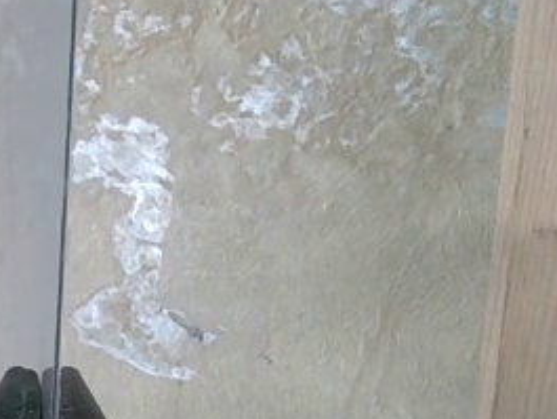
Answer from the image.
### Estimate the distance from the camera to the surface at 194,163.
The camera sees the surface at 194,163 at a depth of 193 millimetres.

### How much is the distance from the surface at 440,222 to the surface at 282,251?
The surface at 440,222 and the surface at 282,251 sit about 31 millimetres from each other.

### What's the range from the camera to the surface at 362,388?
The surface at 362,388 appears at a camera distance of 186 millimetres.

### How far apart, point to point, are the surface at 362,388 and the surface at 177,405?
The distance separating the surface at 362,388 and the surface at 177,405 is roughly 43 millimetres.

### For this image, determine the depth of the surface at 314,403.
Seen from the camera, the surface at 314,403 lies at a depth of 191 millimetres.

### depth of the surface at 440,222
The distance from the camera to the surface at 440,222 comes out to 175 millimetres.

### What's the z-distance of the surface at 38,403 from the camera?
The surface at 38,403 lies at roughly 118 millimetres from the camera.

